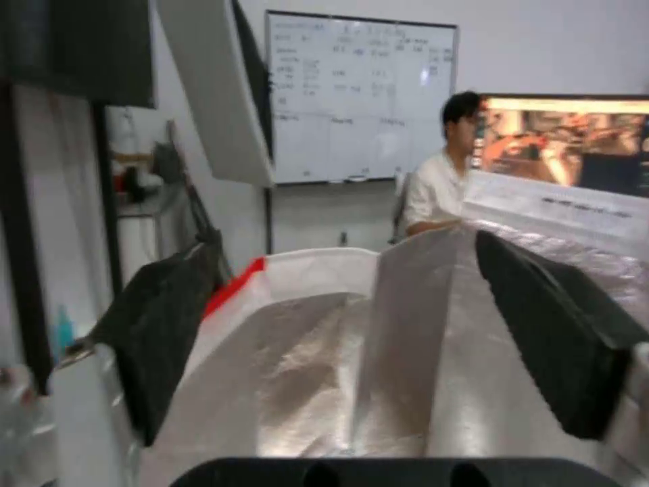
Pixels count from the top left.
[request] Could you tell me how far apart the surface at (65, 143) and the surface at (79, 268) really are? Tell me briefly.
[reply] About 28.8 cm.
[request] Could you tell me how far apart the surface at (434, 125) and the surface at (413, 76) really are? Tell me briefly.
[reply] About 39.3 cm.
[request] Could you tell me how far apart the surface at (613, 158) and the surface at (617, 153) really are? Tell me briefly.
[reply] About 1.5 cm.
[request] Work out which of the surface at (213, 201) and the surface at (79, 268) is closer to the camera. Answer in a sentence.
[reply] The surface at (79, 268) is closer to the camera.
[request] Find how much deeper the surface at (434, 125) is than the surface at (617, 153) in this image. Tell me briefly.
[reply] 195.2 cm farther.
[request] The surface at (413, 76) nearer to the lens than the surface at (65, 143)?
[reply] No
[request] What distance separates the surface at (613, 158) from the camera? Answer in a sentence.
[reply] I'd say 101.3 cm.
